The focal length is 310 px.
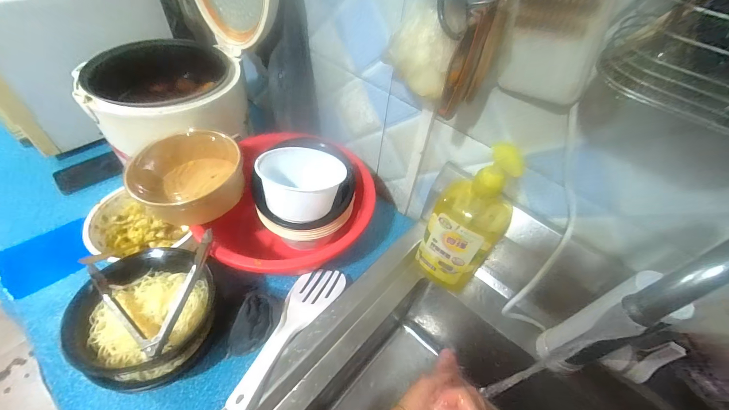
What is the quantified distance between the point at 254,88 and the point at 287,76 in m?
0.262

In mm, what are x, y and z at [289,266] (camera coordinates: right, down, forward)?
(-111, 92, 466)

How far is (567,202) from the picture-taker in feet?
1.391

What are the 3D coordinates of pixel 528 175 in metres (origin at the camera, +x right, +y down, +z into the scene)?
(0.234, -0.042, 0.449)

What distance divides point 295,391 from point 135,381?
0.661 ft

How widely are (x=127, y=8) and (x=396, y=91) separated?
59.6 cm

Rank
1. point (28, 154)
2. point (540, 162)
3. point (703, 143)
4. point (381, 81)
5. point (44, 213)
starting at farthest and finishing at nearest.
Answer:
point (28, 154) > point (44, 213) > point (381, 81) > point (540, 162) > point (703, 143)

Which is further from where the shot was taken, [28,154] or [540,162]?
[28,154]

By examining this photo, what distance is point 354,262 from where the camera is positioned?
1.984 feet

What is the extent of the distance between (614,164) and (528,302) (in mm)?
256

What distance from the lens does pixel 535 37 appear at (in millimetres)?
337

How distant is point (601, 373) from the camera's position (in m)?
0.467

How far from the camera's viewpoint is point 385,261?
0.547m

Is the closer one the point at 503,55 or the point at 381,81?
the point at 503,55

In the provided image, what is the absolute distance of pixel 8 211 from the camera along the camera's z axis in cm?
59.6

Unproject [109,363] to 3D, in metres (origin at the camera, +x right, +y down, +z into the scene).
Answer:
(-0.310, 0.193, 0.380)

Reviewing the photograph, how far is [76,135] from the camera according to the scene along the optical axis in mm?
691

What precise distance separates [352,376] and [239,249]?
1.080ft

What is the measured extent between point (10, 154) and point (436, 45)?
2.997ft

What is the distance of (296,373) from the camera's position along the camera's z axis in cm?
42.4

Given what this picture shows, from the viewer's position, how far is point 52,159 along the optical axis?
684 millimetres

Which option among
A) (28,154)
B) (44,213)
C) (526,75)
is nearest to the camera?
(526,75)

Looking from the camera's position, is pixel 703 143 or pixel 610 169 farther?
pixel 610 169
